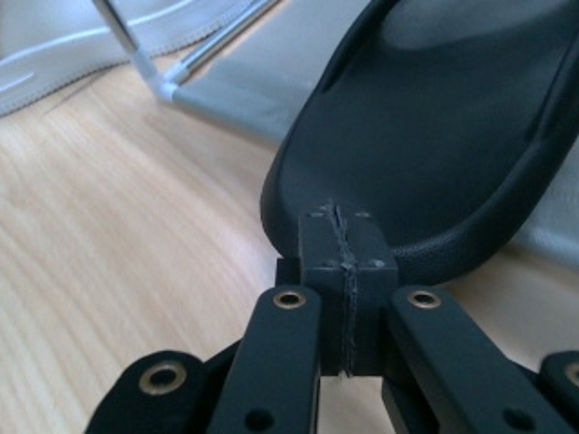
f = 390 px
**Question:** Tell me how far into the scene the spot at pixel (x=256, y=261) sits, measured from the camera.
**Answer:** Measured from the camera, the spot at pixel (x=256, y=261) is 0.167 m away.

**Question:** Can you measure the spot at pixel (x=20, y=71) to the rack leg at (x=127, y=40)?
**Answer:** distance from the spot at pixel (x=20, y=71) to the rack leg at (x=127, y=40) is roughly 0.120 m

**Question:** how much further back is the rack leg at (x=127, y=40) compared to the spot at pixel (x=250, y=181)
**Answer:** Relative to the spot at pixel (x=250, y=181), the rack leg at (x=127, y=40) is further back by 0.034 m.

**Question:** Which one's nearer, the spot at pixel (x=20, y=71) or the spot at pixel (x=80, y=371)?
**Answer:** For the spot at pixel (x=20, y=71) versus the spot at pixel (x=80, y=371), closer to the camera is the spot at pixel (x=80, y=371).

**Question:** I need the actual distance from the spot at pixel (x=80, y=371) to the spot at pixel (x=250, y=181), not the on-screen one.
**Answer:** A straight line from the spot at pixel (x=80, y=371) to the spot at pixel (x=250, y=181) would be 0.109 m long.

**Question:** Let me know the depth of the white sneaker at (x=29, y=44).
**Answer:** Relative to the camera, the white sneaker at (x=29, y=44) sits at a depth of 0.280 m.

